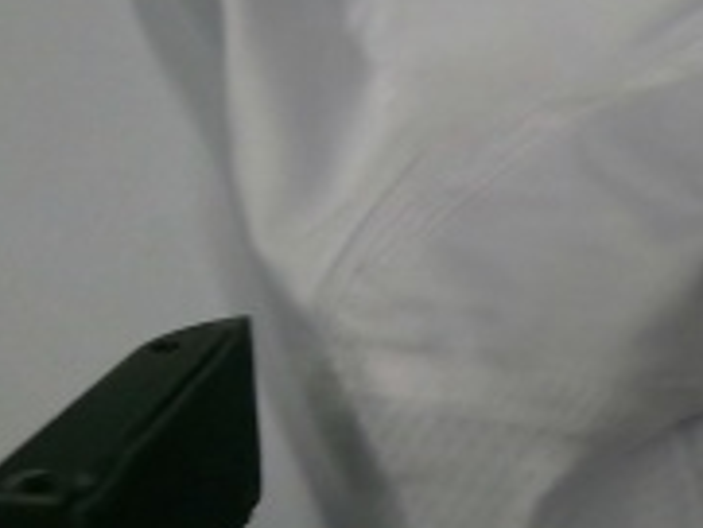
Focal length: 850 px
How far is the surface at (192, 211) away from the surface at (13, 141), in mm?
Roughly 40 millimetres in a straight line.

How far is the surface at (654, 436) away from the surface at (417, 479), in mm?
Roughly 34 millimetres in a straight line.

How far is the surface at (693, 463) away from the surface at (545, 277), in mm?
Roughly 35 millimetres in a straight line.

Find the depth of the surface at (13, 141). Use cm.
About 16.7 centimetres from the camera.

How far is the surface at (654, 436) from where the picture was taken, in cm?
Its depth is about 11.2 centimetres.

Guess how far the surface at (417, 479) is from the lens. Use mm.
Approximately 116 millimetres.

